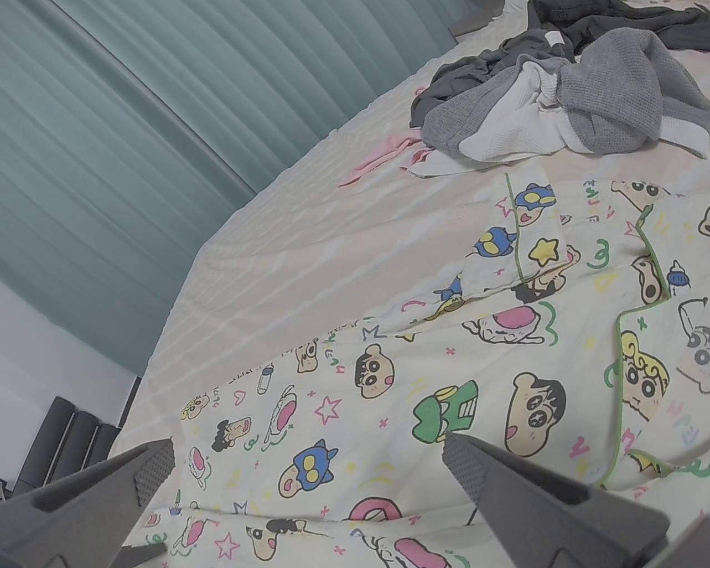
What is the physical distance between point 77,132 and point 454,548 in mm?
1807

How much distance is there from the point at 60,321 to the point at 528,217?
2.42m

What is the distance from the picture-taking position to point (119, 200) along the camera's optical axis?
1.14 meters

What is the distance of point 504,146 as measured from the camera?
30.2cm

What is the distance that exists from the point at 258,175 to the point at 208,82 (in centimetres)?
49.2

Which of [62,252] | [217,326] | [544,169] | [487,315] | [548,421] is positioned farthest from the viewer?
[62,252]

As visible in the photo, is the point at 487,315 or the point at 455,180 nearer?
the point at 487,315

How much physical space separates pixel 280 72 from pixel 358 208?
1.06 meters

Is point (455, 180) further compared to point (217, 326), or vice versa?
point (217, 326)

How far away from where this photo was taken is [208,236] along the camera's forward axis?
137.6 cm

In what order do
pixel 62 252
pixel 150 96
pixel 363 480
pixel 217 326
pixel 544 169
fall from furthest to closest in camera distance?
pixel 62 252, pixel 150 96, pixel 217 326, pixel 544 169, pixel 363 480

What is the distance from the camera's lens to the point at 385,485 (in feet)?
0.53

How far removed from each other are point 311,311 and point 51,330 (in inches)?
86.61

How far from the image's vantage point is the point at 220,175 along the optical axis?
1.24 m

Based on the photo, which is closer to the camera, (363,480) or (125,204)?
(363,480)

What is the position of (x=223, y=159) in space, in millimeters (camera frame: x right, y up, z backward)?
(-600, 597, -1200)

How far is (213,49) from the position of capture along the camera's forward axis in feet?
3.07

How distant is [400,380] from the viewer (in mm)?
215

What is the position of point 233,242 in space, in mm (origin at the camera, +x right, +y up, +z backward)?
(-383, 137, -853)

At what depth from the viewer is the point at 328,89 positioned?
1.17 m

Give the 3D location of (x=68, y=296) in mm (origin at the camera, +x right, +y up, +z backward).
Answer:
(-1813, -56, -1270)

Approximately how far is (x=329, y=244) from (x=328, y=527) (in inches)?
13.55

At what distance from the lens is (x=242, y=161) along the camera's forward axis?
1231 millimetres
